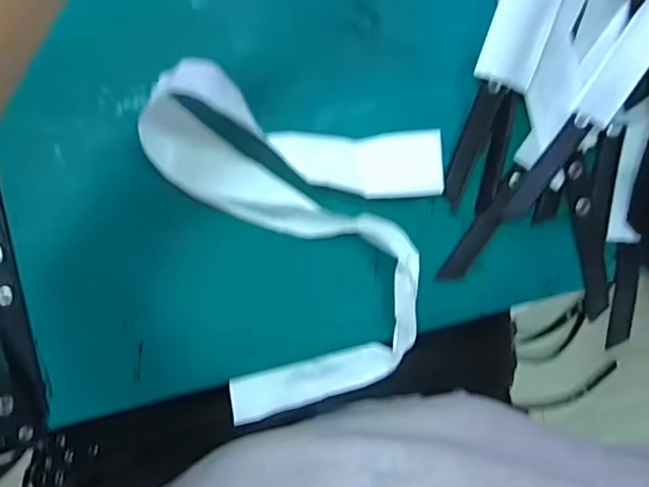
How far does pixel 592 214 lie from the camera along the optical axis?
1.404 ft

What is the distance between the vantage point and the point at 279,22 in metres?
0.420

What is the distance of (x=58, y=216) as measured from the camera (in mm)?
409

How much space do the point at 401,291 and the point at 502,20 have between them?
21.0cm

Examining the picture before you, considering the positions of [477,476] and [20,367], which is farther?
[20,367]

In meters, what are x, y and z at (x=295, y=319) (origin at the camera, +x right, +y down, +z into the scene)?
(-0.023, 0.061, 0.446)

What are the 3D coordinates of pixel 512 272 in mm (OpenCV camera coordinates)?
(153, 23, 438)

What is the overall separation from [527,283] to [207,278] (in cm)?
25.7

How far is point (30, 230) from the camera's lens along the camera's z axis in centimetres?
40.7

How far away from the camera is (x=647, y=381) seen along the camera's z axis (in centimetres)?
120.6

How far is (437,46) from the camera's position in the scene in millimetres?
418

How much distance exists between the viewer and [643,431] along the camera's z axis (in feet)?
3.991

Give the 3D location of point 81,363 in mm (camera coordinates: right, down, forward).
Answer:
(-177, 88, 413)

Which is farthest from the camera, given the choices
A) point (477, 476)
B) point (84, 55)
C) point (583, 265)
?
point (583, 265)

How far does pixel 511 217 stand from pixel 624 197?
93mm

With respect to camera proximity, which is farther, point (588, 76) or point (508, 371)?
point (508, 371)

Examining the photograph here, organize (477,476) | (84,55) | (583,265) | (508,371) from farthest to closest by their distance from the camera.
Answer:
(508,371)
(583,265)
(84,55)
(477,476)

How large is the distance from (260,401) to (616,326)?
301 millimetres

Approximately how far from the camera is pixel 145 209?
42.0 centimetres

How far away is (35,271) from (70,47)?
160 millimetres

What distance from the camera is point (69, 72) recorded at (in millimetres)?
395

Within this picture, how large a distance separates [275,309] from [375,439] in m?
0.174
